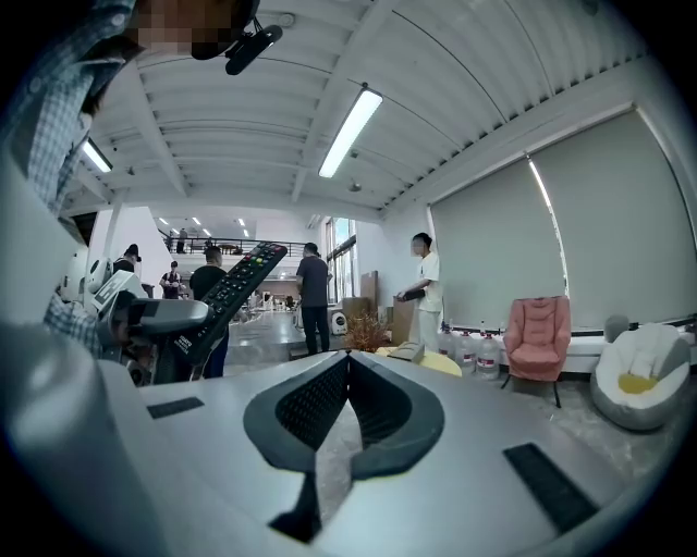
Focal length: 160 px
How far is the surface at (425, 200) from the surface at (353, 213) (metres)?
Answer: Around 1.432 m, point to point.
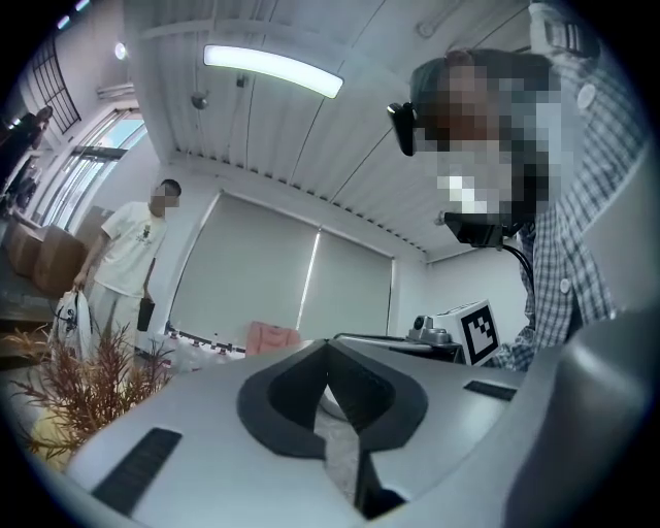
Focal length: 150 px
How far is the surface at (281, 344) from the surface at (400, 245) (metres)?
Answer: Around 2.831 m, point to point.
